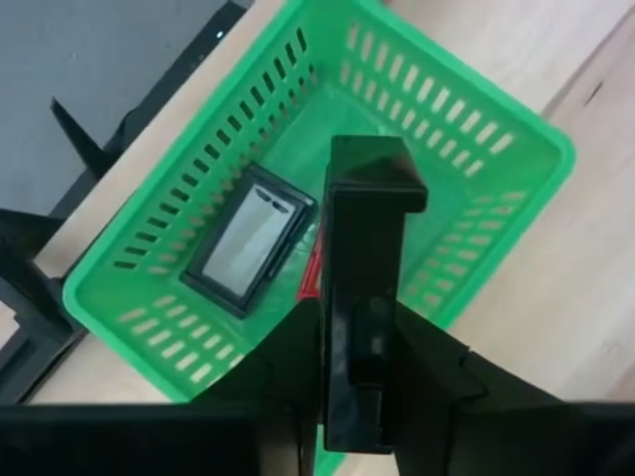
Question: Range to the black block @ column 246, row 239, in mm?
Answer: 191 millimetres.

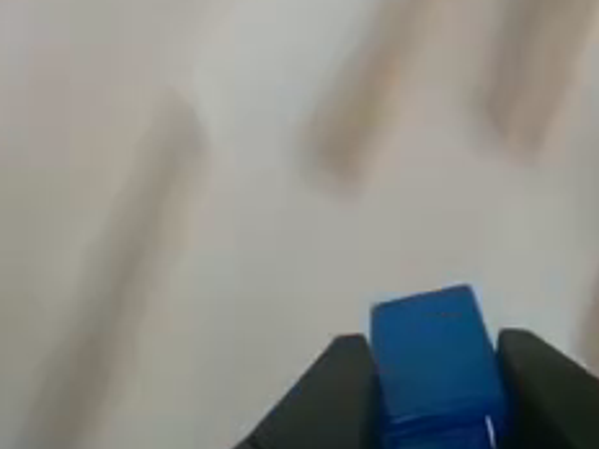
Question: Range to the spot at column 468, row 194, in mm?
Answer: 205 millimetres.

